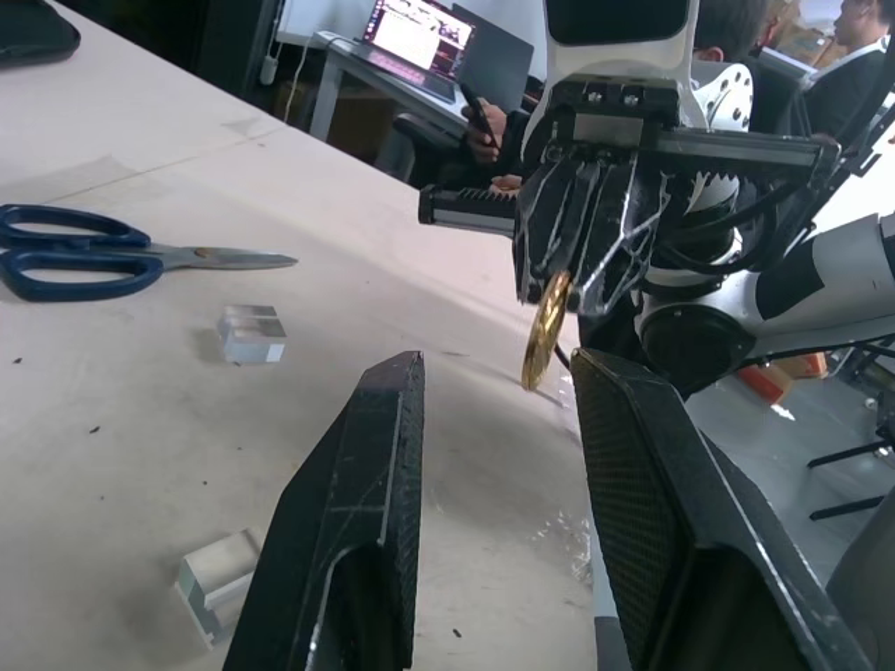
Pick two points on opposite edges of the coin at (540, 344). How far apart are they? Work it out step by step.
Actual size ≈ 2.4 cm
Edges: (527, 389), (563, 272)
Apparent size = √((563 - 527)² + (389 - 272)²) = 122 px
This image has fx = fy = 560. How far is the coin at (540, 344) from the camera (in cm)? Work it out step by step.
Depth = focal length × actual size / apparent size = 560 × 2.4 / 122 = 11.0 cm
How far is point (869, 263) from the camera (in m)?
0.286
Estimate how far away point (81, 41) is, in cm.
56.1
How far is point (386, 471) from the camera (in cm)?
6.5
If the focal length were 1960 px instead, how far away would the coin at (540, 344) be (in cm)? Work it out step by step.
Depth = focal length × actual size / apparent size = 1960 × 2.4 / 122 = 38.6 cm
